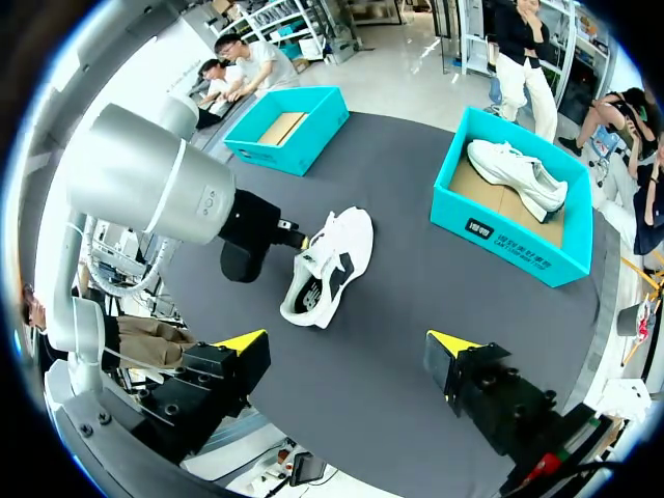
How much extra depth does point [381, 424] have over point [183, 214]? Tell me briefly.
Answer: That's about 8.8 inches.
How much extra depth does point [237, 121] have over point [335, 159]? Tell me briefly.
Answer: That's about 19.2 inches.
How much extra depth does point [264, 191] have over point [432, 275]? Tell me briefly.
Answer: That's about 8.7 inches.
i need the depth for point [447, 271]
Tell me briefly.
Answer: Around 17.2 inches.
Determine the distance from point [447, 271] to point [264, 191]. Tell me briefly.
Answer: Close to 23.6 inches.
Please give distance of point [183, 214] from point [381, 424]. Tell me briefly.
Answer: Straight line: 20.4 inches.
